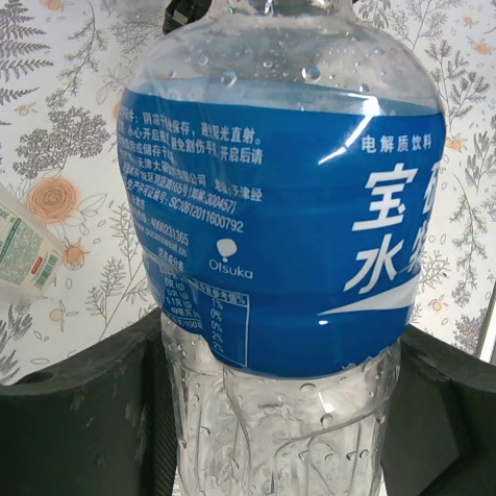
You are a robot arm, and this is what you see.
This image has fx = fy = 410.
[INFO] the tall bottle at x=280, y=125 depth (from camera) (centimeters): 5.8
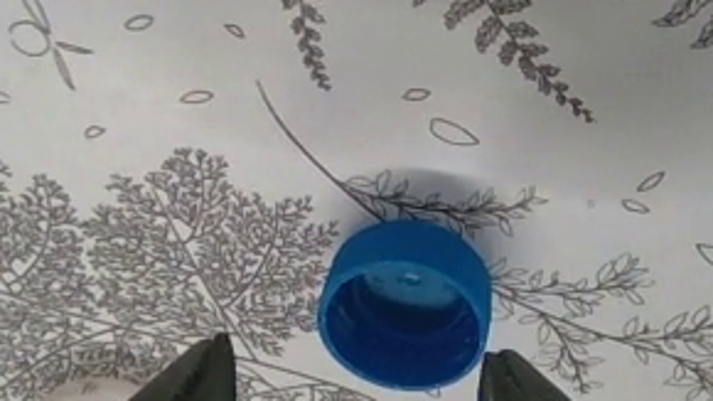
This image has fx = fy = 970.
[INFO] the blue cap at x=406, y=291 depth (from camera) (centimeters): 17.8
